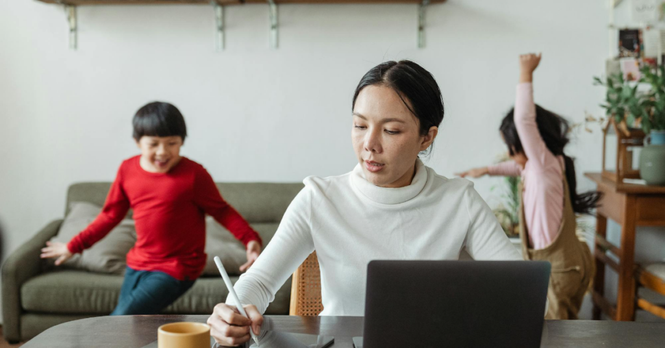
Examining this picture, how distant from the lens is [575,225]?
7.43 feet

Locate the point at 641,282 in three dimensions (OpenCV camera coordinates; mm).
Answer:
(1347, 471, 2410)

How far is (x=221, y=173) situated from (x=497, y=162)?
1.54 meters

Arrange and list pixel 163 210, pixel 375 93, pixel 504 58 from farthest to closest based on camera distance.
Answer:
pixel 504 58 > pixel 163 210 > pixel 375 93

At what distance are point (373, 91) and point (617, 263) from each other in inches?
79.2

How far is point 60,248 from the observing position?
1.81 meters

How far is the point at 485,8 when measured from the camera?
118 inches

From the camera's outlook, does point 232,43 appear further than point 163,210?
Yes

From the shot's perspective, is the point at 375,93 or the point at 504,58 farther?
the point at 504,58

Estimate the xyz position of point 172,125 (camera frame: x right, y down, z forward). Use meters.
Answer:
(-0.55, -0.16, 1.89)

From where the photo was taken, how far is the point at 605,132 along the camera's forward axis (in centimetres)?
268

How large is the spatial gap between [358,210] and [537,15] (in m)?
2.25

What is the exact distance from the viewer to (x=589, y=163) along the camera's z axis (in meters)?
3.04

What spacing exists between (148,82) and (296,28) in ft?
2.90

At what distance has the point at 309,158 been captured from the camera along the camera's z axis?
3.14 m

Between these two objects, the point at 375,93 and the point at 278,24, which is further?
the point at 278,24

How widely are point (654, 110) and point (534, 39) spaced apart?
2.56 feet

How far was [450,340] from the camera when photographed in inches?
29.7

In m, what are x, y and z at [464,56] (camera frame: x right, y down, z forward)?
(0.72, -0.64, 3.03)

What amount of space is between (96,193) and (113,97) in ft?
1.81

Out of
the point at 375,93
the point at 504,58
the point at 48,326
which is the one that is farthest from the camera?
the point at 504,58

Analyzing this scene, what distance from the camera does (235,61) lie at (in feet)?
10.1

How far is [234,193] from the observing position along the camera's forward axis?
117 inches
